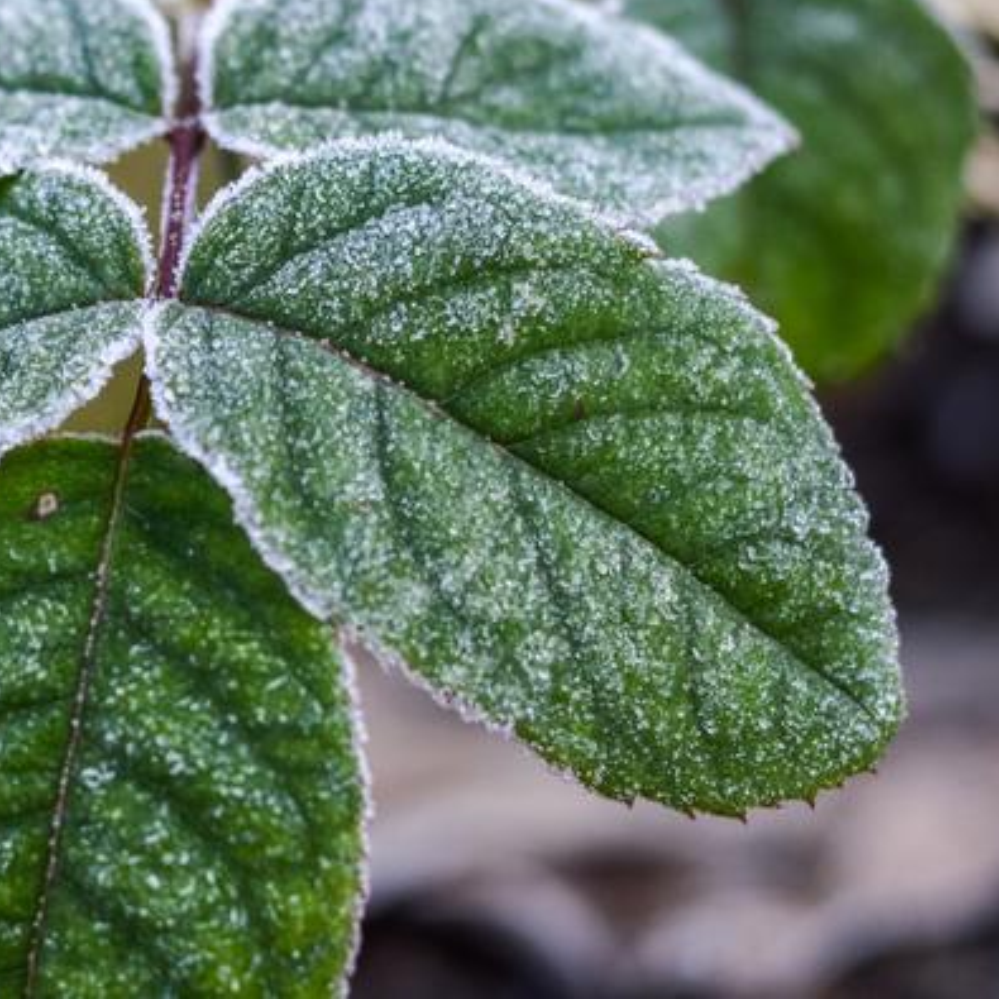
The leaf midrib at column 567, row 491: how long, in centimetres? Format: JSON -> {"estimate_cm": 3.4}
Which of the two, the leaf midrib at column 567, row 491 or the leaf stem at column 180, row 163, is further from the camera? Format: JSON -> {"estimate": "leaf stem"}
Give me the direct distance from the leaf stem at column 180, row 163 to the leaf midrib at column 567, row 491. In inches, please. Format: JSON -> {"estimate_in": 1.2}
